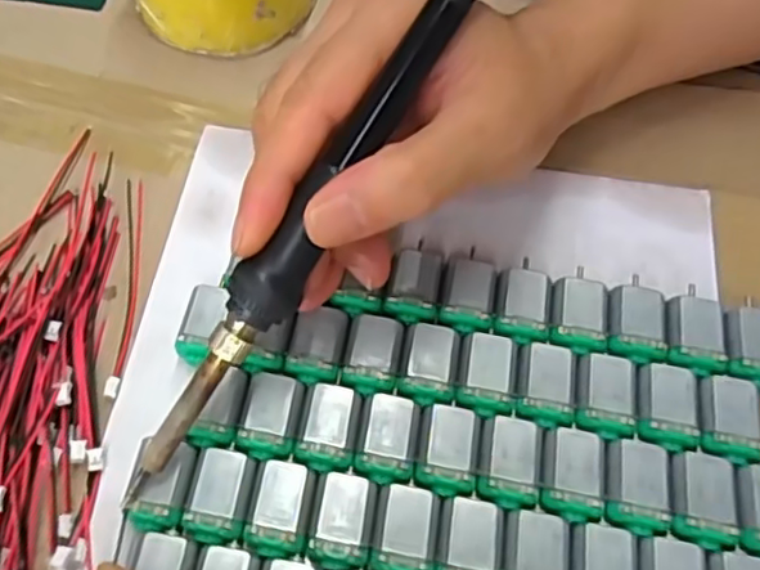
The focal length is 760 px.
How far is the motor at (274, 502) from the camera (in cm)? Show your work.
Endpoints: (286, 460), (269, 557)
Actual span: about 3.0 cm
Span in the image = sqrt((286 - 269)^2 + (557 - 460)^2) = 98 px
Depth = focal length * actual span / span in the image = 760 * 3.0 / 98 = 23.3 cm
